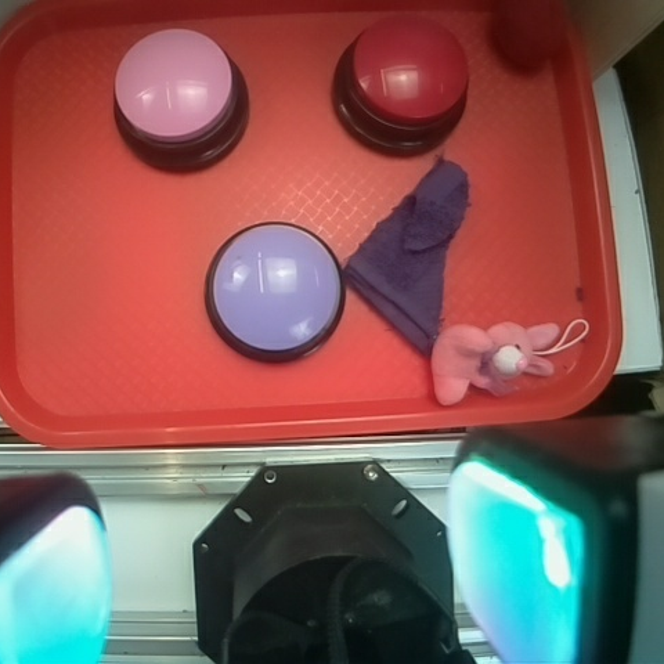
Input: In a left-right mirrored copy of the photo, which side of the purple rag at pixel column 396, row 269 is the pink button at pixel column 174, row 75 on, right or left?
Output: Right.
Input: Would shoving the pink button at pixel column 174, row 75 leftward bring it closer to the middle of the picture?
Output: No.
